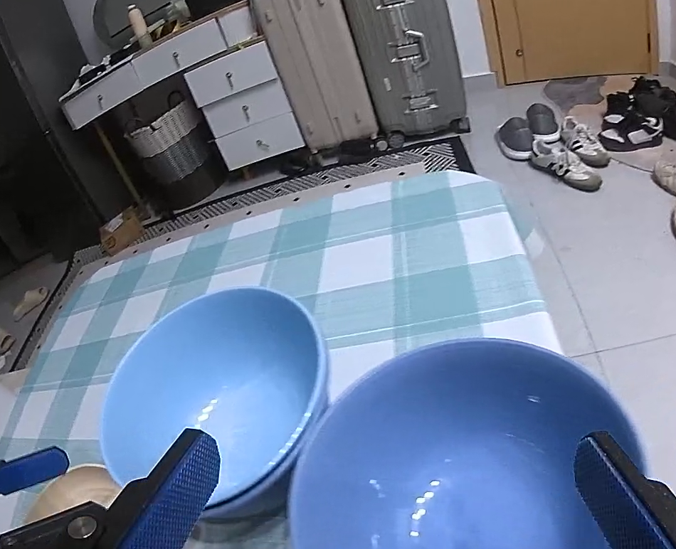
Tell me the distance between the camera and the lone blue bowl at [462, 505].
(A) 0.234 m
(B) 1.254 m
(C) 0.410 m
(D) 0.717 m
Answer: A
How far does the lone blue bowl at [462, 505] sit from point [664, 427]?
(A) 1.407 m
(B) 0.704 m
Answer: B
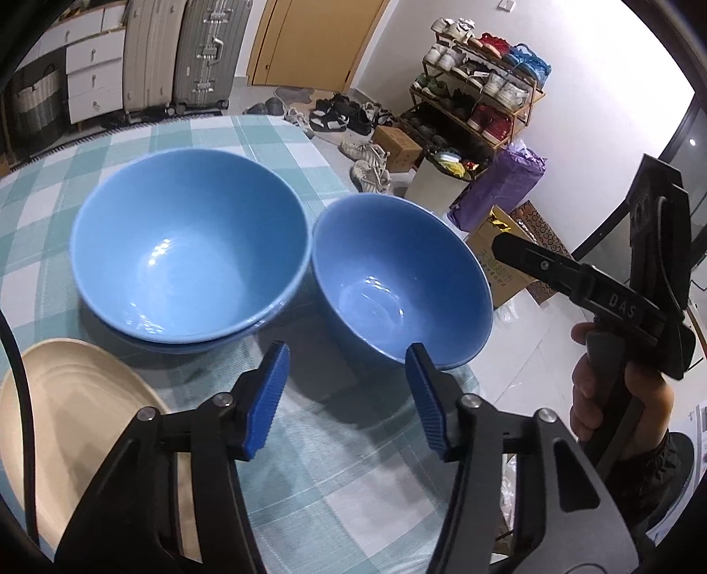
Tell me the distance between the camera and point [407, 437].
(A) 0.243 m
(B) 0.064 m
(C) 0.124 m
Answer: A
How far does point [488, 242] sit from point [265, 164]?
(A) 1.615 m
(B) 1.063 m
Answer: B
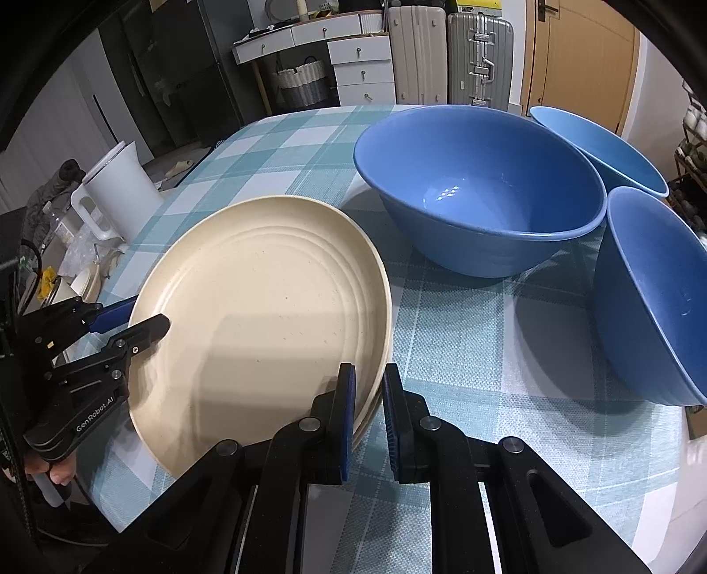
Tell me the distance between the camera and the cream ridged plate at [265, 308].
(A) 0.168 m
(B) 0.271 m
Answer: A
How far does point [477, 86] sit from the cream ridged plate at [265, 308]?
(A) 3.496 m
(B) 6.941 m
(C) 1.761 m
(D) 0.887 m
Answer: C
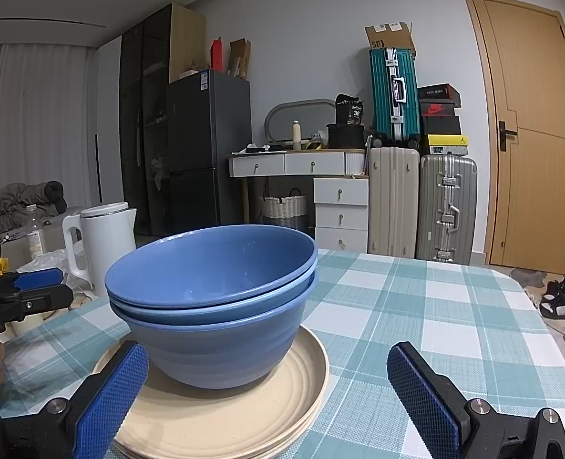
Tell me the distance between the camera and the white kettle at [102, 242].
(A) 0.316 m
(B) 0.221 m
(C) 0.453 m
(D) 0.649 m
Answer: D
How far does the checked table at [420, 309] sit from the white kettle at [102, 242]?
(A) 0.726 m
(B) 4.624 m
(C) 1.346 m
(D) 2.495 m
Answer: A
